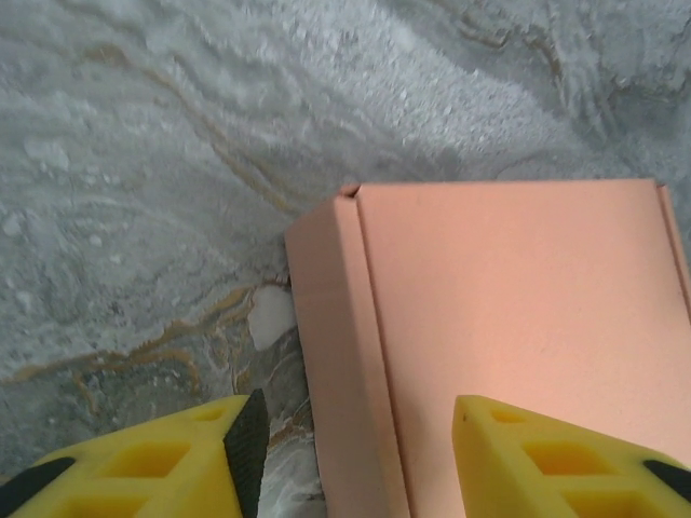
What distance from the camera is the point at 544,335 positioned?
0.125m

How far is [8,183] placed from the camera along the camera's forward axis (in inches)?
4.17

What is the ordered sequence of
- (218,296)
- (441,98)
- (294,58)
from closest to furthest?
(218,296) → (294,58) → (441,98)

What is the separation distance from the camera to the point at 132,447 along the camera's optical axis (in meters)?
0.068

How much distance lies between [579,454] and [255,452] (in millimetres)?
60

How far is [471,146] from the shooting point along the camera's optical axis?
0.184 metres

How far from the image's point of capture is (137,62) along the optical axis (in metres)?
0.125

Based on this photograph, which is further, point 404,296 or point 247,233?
point 247,233

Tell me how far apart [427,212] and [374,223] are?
0.056 feet

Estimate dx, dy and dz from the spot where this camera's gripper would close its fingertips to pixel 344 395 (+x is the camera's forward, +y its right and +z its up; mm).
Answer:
(14, -3, 1)

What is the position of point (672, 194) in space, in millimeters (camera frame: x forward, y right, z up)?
(256, 196, 40)

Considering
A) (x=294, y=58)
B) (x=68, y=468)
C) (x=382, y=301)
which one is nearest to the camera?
(x=68, y=468)

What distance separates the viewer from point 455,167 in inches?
6.97

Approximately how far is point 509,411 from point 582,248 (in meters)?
0.083

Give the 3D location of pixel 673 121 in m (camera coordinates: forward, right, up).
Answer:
(0.273, 0.210, 0.090)

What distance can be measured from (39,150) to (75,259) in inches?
1.19

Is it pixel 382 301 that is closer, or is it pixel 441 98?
pixel 382 301

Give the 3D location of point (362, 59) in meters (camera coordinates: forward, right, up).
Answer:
(0.165, 0.004, 0.078)

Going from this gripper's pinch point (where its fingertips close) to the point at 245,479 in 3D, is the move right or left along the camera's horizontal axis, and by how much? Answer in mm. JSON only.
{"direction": "left", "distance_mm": 21}

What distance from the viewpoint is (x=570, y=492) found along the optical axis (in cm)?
5.6

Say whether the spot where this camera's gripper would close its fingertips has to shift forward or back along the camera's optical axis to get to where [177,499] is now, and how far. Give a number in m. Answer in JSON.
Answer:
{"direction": "back", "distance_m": 0.039}

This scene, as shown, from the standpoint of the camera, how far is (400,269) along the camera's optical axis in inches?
4.10

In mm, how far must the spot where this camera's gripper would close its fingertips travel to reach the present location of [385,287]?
31

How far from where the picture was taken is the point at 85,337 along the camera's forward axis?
0.108m

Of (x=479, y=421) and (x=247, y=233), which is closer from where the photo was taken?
(x=479, y=421)

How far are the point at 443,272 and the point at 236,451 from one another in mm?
65
